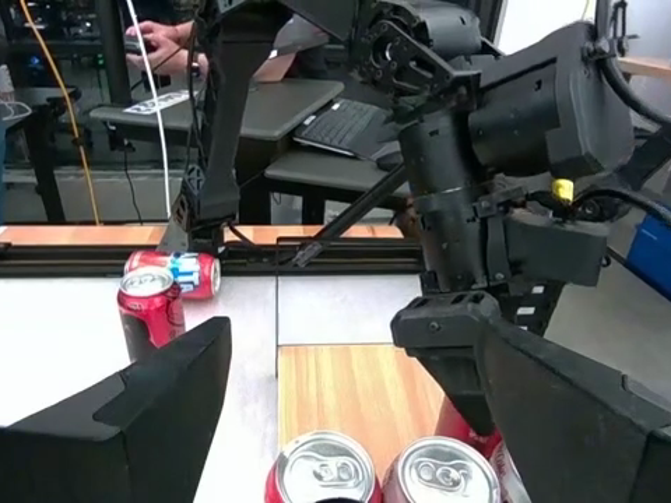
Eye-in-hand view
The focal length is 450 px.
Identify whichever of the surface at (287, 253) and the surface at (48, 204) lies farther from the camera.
the surface at (48, 204)
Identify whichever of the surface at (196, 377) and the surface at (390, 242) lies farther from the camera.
the surface at (390, 242)
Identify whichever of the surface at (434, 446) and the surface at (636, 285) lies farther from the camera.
the surface at (636, 285)
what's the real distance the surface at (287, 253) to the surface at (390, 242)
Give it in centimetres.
19.4 centimeters
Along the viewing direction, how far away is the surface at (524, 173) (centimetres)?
26.7 centimeters
